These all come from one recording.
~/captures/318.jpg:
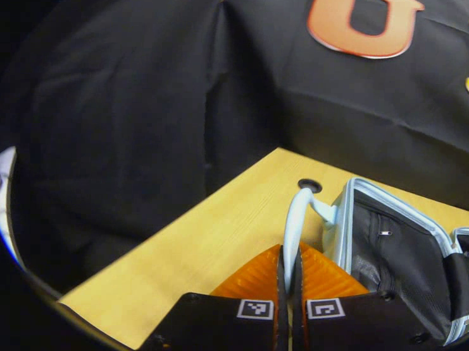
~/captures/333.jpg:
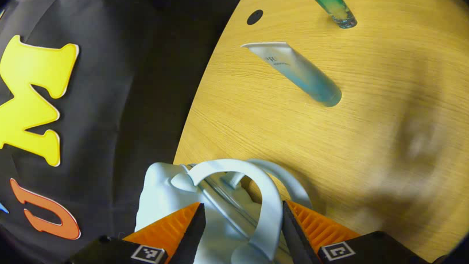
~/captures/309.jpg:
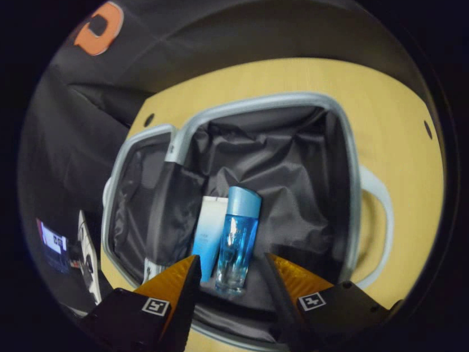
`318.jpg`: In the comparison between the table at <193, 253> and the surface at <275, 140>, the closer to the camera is the table at <193, 253>.
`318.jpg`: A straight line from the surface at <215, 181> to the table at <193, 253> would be 438 mm long.
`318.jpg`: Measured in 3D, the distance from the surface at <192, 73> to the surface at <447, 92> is 636 mm.
